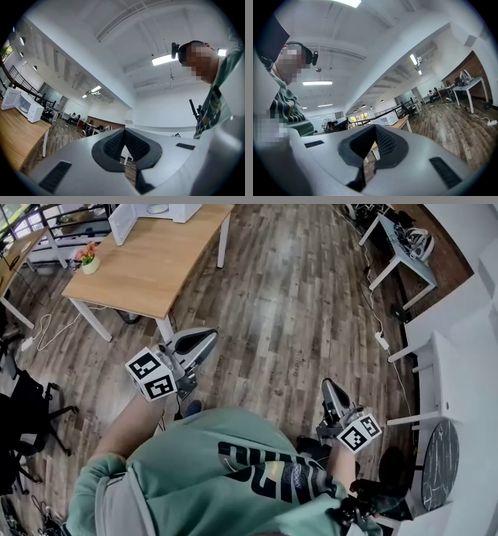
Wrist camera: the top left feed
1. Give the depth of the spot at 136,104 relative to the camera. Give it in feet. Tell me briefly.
Close to 9.0 ft.
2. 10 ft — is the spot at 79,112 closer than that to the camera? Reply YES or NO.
NO.
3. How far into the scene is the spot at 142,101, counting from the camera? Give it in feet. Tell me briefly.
Around 8.7 ft.
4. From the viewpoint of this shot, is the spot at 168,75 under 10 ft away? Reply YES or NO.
YES.
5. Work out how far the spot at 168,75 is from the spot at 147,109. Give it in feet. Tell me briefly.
About 5.5 ft, straight-line.
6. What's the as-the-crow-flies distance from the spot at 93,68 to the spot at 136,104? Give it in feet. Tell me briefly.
It's about 7.5 ft.
